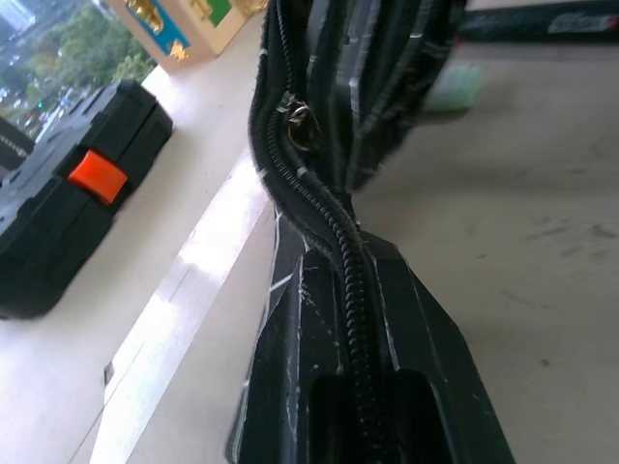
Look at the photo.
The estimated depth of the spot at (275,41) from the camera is 4 inches.
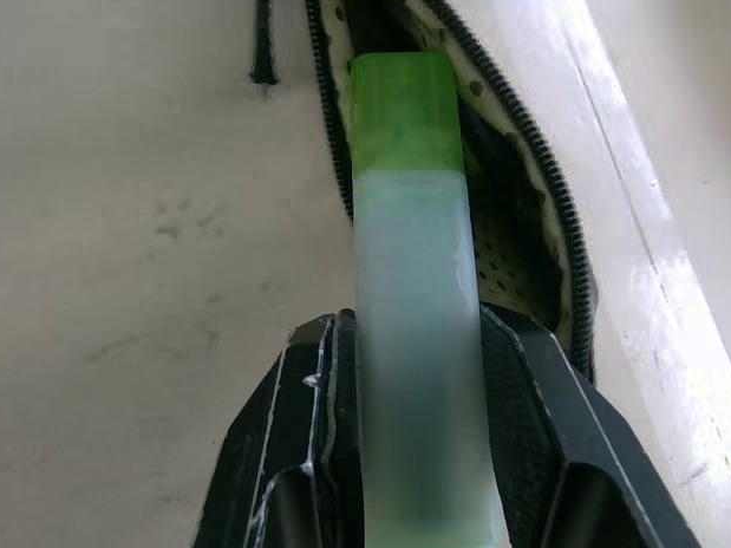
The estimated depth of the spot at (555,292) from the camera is 4 inches.
